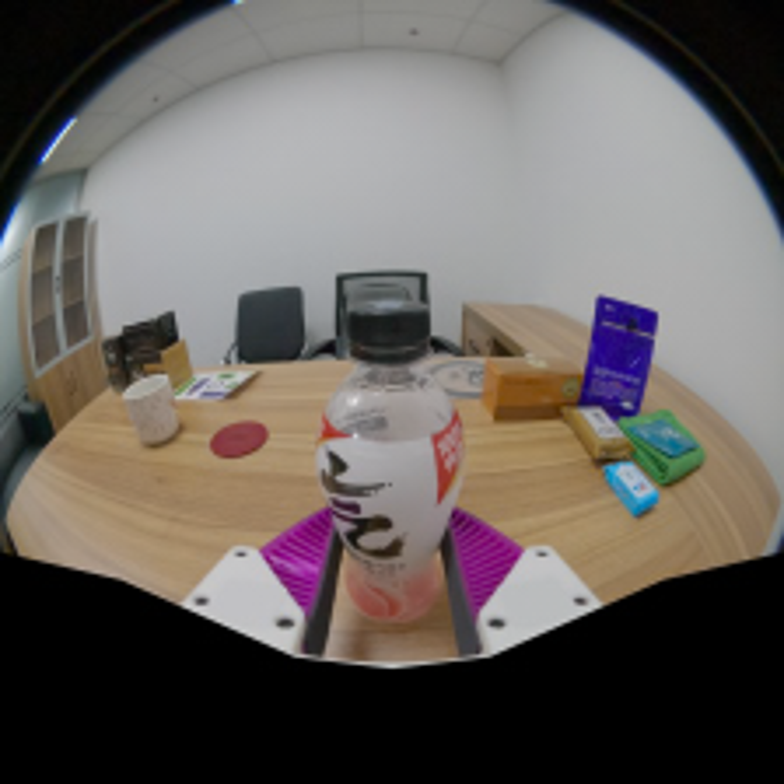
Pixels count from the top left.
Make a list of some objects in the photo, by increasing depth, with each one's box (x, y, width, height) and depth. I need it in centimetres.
blue small packet: [602, 462, 56, 56]; 25.9 cm
white patterned mug: [122, 374, 56, 70]; 34.1 cm
brown snack package: [564, 406, 70, 52]; 34.8 cm
red round coaster: [210, 420, 60, 38]; 39.4 cm
purple pouch: [578, 298, 80, 122]; 39.9 cm
brown snack package: [483, 354, 101, 66]; 40.9 cm
black box: [122, 312, 56, 45]; 48.4 cm
wooden box: [144, 340, 48, 48]; 53.7 cm
white paper booklet: [175, 371, 81, 28]; 56.1 cm
wooden cabinet: [462, 304, 63, 53]; 115.3 cm
black office chair: [304, 270, 158, 90]; 122.4 cm
black office chair: [224, 287, 84, 77]; 145.0 cm

